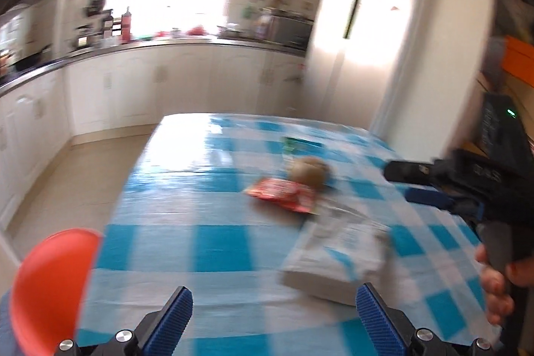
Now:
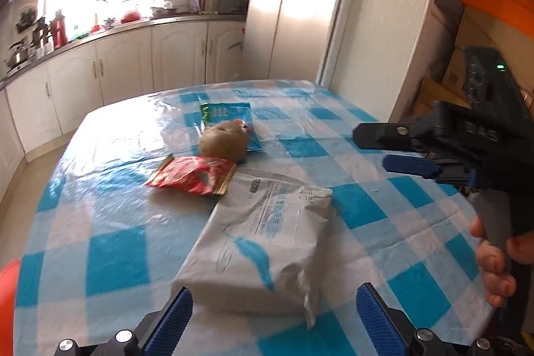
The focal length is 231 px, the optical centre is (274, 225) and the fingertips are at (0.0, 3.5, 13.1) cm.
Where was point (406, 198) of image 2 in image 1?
[440, 242]
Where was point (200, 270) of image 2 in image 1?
[305, 265]
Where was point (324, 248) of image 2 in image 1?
[386, 266]
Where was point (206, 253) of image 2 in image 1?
[308, 254]
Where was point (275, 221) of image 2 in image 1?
[353, 241]
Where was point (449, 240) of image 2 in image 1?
[469, 278]
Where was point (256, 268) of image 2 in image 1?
[345, 269]
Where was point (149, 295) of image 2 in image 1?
[254, 279]
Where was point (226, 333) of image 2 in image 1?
[317, 314]
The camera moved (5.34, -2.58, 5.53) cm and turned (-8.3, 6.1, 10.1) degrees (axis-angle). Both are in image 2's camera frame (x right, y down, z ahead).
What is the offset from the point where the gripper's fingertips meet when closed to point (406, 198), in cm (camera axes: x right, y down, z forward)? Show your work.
Same point in image 1: (440, 242)
Lens distortion: large, but it has little effect on this depth
Without the rotation = (440, 242) rotated by (8.3, -6.1, -10.1) degrees = (404, 183)
Parallax in y = 183 - 198 = -15 px
Pixels from centre = 183 - 225 = -42 px
Depth = (focal length × move down - pixels from centre × move ahead) / parallax = (231 × (-2.58) - (-42) × 5.53) / (-15) = (-595.98 - (-232.26)) / (-15) = -363.72 / (-15) = 24.2 cm
Right of the camera ≈ 15.7 cm
Down from the camera ≈ -3.3 cm
From the fingertips = (right, down, depth) - fingertips = (15.7, -3.3, 24.2) - (0.0, 3.5, 13.1) = (15.7, -6.8, 11.1) cm
Is that point where the fingertips would close? no
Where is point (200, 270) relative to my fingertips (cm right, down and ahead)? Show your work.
Same point in image 1: (305, 265)
Lens distortion: small
Without the rotation = (305, 265) rotated by (8.3, -6.1, -10.1) degrees = (284, 227)
Parallax in x = 284 - 200 = 84 px
Pixels from centre = 284 - 274 = 10 px
Depth = (focal length × move right - pixels from centre × move ahead) / parallax = (231 × 5.34 - 10 × 5.53) / 84 = (1233.54 - 55.3) / 84 = 1178.24 / 84 = 14.0 cm
Right of the camera ≈ -4.7 cm
Down from the camera ≈ 2.8 cm
From the fingertips = (right, down, depth) - fingertips = (-4.7, 2.8, 14.0) - (0.0, 3.5, 13.1) = (-4.7, -0.7, 0.9) cm
Is that point where the fingertips would close? maybe
